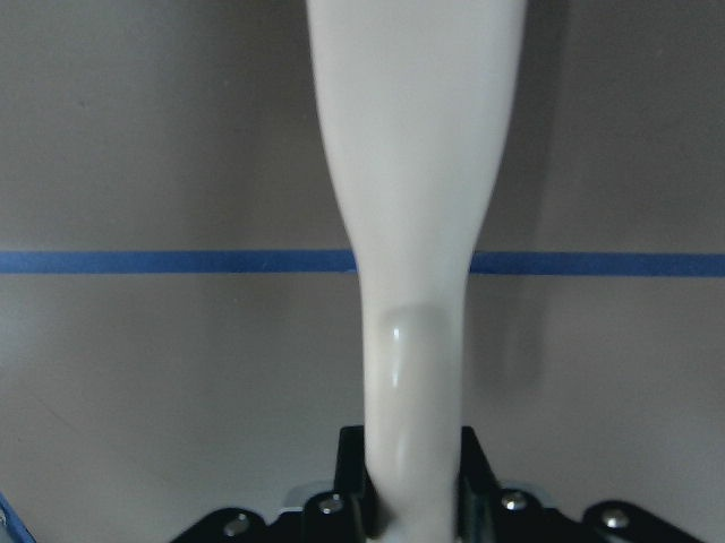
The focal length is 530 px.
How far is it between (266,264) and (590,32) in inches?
4.97

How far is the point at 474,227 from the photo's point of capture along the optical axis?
0.444 ft

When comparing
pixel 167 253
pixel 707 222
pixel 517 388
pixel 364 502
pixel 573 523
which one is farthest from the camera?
pixel 517 388

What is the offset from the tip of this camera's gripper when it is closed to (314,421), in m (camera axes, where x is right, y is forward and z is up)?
(-0.036, 0.084, -0.011)

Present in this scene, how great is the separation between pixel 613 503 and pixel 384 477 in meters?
0.056

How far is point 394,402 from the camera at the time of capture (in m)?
0.137

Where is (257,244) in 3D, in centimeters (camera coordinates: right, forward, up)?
(-3.9, 18.9, 1.0)

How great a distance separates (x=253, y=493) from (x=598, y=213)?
0.223 m

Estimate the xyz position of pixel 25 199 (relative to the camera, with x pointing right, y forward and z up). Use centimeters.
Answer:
(-12.0, 18.4, 2.6)

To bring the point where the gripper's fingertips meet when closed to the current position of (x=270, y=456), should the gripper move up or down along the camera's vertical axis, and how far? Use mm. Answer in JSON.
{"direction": "down", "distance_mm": 34}

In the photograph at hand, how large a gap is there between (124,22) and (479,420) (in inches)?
7.96

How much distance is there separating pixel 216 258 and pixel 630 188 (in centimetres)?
14.3

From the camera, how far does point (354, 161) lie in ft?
0.430

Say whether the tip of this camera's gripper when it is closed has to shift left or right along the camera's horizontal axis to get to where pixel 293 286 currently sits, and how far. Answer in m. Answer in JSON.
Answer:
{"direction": "left", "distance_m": 0.040}

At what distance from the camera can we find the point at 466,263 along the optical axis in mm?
138

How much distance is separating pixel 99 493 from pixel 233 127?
0.239 m

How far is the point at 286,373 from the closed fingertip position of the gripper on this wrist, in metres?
0.082

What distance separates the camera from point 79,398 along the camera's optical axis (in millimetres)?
246

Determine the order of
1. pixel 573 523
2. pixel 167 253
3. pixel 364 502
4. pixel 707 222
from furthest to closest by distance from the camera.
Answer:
1. pixel 167 253
2. pixel 707 222
3. pixel 364 502
4. pixel 573 523

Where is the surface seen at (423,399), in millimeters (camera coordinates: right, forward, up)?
(15, 136, -33)

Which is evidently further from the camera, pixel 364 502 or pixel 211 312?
pixel 211 312

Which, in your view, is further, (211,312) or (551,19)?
(211,312)

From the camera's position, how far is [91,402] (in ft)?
0.809

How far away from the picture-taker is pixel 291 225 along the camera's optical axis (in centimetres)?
18.3

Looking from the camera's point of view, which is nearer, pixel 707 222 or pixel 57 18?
pixel 57 18

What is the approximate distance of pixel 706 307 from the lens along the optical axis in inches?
7.57

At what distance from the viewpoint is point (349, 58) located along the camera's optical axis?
0.401ft
